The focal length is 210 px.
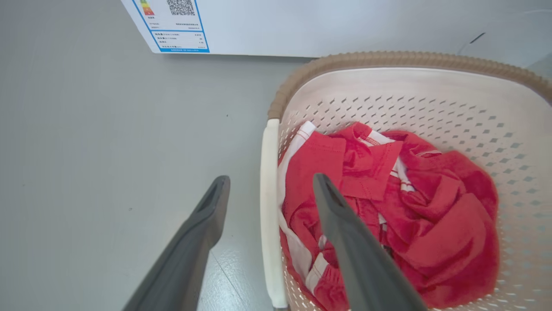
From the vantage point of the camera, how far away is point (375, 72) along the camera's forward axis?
18.5 cm

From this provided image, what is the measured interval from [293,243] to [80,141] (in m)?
0.265

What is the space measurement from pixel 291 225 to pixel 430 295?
0.488 ft

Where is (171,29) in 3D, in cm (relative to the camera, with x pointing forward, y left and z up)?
(25.2, 12.6, 16.4)

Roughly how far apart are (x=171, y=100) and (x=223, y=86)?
7.0cm

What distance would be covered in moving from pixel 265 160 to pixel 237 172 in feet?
0.460

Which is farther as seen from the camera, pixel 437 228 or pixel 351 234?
pixel 437 228

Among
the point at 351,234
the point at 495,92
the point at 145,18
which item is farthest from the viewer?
the point at 145,18

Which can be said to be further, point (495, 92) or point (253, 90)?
point (253, 90)

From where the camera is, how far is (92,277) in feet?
0.666

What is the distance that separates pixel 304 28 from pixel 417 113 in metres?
0.164

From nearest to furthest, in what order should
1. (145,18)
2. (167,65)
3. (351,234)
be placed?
(351,234), (145,18), (167,65)

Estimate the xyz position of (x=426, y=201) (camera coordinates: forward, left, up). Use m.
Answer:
(0.233, -0.164, -0.038)

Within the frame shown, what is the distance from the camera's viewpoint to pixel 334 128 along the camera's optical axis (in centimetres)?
25.2

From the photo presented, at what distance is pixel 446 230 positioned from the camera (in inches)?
8.25

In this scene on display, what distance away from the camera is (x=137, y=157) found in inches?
9.54

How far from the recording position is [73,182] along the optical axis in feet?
0.728

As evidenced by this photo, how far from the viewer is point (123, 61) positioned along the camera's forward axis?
10.94 inches

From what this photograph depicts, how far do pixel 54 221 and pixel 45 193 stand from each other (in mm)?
32

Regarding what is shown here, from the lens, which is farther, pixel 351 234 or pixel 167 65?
pixel 167 65

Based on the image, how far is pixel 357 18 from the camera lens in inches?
9.37

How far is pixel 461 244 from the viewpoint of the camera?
20.8cm

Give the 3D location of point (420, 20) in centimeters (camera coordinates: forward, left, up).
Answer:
(23.8, -16.5, 16.7)
